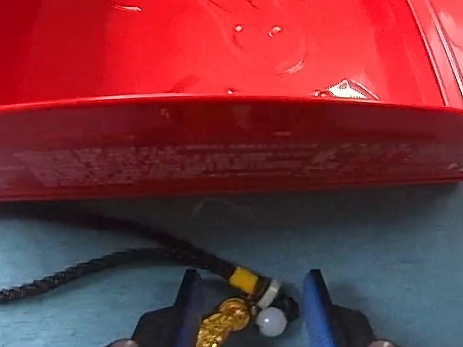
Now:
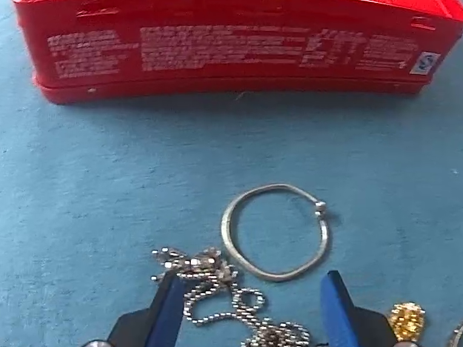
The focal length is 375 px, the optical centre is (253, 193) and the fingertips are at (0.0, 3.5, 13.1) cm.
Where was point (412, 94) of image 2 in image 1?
[448, 188]
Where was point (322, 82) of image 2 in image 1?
[328, 185]
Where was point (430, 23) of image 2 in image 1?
out of view
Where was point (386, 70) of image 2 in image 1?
[426, 171]
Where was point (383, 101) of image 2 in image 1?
[403, 201]
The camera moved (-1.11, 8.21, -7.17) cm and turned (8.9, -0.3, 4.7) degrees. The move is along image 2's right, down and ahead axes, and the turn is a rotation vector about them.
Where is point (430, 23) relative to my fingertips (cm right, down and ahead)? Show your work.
Same point in image 1: out of view, so can't triangulate
Estimated depth ≈ 17.4 cm
Right of the camera ≈ 9.7 cm
Down from the camera ≈ -9.3 cm
From the fingertips = (right, down, depth) - fingertips = (9.7, -9.3, 17.4) - (0.0, 3.5, 13.1) = (9.7, -12.8, 4.3) cm
Is that point where the fingertips would close? no
